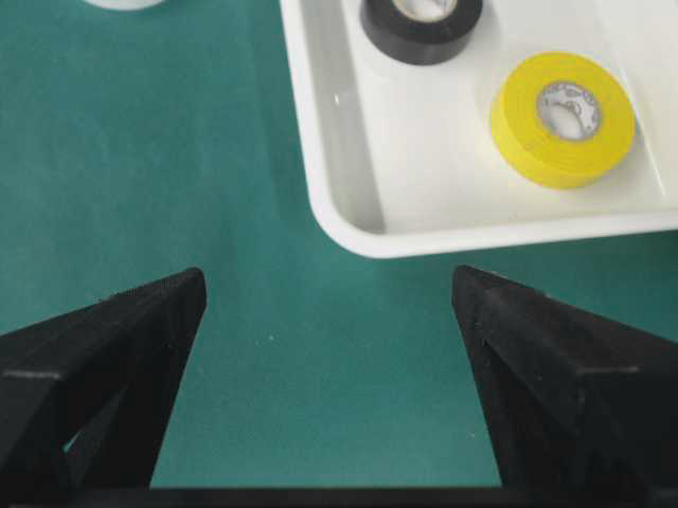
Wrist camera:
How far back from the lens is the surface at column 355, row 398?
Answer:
approx. 31.5 centimeters
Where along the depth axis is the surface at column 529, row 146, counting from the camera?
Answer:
approx. 35.3 centimeters
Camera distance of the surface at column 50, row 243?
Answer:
approx. 31.9 centimeters
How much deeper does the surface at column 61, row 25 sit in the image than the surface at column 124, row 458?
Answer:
approx. 24.5 centimeters
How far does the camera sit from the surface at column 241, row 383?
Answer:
approx. 30.9 centimeters
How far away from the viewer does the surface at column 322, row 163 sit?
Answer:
approx. 30.9 centimeters
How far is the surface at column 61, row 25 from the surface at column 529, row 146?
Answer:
approx. 25.3 centimeters
